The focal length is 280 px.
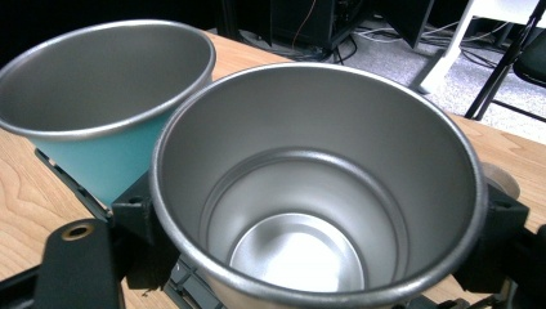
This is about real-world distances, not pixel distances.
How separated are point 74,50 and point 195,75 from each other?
5.8cm

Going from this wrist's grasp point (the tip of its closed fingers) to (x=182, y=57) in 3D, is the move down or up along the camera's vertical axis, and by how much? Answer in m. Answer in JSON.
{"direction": "up", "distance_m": 0.059}

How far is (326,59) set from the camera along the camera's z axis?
163.6 cm

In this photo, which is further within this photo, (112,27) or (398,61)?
(398,61)

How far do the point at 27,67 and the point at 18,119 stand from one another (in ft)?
0.10

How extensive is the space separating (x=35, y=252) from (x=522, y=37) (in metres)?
1.08

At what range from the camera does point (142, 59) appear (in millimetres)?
151

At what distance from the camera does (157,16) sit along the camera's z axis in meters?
1.21

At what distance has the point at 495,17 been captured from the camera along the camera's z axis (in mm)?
1309

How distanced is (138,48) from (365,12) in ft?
6.55

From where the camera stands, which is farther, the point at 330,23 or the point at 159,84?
the point at 330,23

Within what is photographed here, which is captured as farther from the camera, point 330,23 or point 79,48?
point 330,23

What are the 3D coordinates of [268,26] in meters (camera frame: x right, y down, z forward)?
(-0.018, -0.713, 1.539)

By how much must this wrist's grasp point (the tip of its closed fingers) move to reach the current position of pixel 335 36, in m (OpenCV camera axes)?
(0.355, -0.688, 1.482)

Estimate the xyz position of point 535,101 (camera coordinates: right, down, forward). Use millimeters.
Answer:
(1220, -251, 1287)

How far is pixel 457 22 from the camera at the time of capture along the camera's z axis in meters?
1.61

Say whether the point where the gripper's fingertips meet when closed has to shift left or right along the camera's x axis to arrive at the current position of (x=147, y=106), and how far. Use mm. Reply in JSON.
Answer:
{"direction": "left", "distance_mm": 83}

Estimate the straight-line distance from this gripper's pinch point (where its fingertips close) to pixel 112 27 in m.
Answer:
0.12

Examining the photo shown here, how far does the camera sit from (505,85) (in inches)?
54.23

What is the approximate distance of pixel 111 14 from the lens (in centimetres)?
104.2

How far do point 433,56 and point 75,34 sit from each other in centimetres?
189.3

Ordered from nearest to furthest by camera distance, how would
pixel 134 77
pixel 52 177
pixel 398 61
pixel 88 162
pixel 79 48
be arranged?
pixel 88 162 → pixel 79 48 → pixel 134 77 → pixel 52 177 → pixel 398 61

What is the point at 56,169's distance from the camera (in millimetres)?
152

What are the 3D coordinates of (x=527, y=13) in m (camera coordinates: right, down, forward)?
(1.124, -0.624, 1.227)

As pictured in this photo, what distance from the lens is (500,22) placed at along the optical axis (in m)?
1.53

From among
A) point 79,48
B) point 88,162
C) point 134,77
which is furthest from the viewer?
point 134,77

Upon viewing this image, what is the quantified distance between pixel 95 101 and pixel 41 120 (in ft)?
0.11
